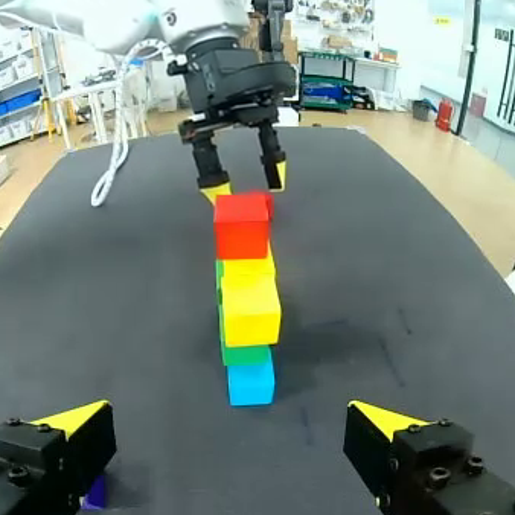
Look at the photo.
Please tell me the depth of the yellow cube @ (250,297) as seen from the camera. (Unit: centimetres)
17.5 cm
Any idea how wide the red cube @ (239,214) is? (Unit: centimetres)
3.0 cm
